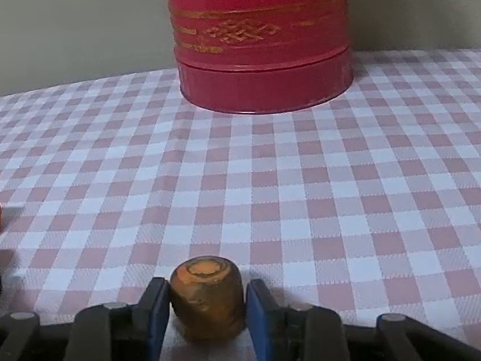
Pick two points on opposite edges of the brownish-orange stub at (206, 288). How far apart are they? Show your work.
Real size ≈ 3.2 cm
Edges: (204, 256), (212, 343)
Apparent size = √((212 − 204)² + (343 − 256)²) = 87 px
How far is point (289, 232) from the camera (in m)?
0.206
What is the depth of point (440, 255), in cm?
17.5
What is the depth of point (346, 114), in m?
0.294
